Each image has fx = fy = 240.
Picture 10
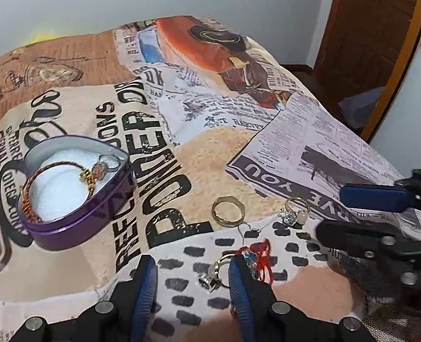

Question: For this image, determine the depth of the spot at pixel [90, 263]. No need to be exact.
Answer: 15cm

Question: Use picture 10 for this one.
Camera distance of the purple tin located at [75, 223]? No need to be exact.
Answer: 15cm

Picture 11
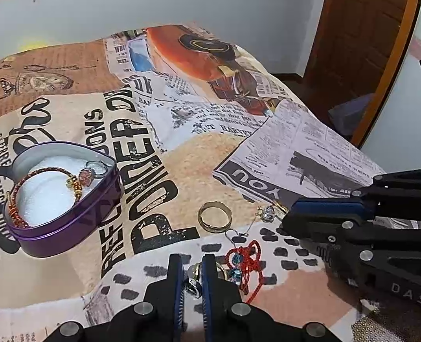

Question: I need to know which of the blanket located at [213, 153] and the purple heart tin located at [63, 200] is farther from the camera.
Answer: The blanket

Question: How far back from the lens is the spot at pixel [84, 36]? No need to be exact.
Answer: 102cm

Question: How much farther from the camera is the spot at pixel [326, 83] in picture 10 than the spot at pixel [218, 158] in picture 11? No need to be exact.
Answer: 169cm

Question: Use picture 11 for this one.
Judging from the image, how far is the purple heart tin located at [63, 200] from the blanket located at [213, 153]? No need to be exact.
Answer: 13cm

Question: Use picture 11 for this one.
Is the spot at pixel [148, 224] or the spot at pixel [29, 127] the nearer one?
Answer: The spot at pixel [148, 224]

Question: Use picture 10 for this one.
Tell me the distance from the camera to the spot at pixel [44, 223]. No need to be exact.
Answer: 13cm

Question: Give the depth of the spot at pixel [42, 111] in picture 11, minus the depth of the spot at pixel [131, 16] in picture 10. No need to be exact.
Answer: -81cm

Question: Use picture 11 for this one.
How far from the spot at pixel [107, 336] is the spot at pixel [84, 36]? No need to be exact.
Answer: 140cm

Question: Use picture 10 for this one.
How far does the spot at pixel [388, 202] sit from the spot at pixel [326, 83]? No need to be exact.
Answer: 217cm

